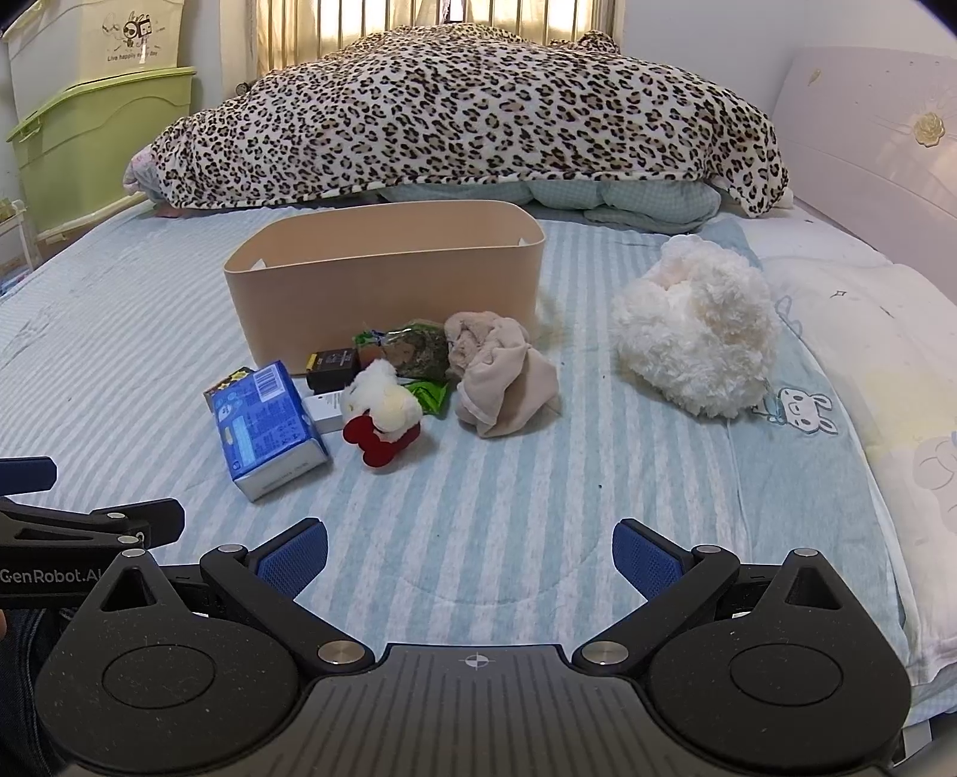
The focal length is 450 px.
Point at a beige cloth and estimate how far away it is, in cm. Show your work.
Pixel: (506, 384)
Edge pixels: (496, 316), (511, 432)
Size in the image = sqrt((511 - 496)^2 + (432 - 316)^2) = 117 px
Actual size ≈ 9.0 cm
Distance = focal length * actual size / size in the image = 450 * 9.0 / 117 = 34.6 cm
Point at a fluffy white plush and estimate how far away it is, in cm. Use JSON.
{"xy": [695, 324], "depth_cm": 34.3}
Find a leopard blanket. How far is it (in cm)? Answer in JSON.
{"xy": [447, 103], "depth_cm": 66.6}
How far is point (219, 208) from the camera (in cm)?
84.6
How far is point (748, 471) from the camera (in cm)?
32.0
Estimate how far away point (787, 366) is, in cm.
42.0
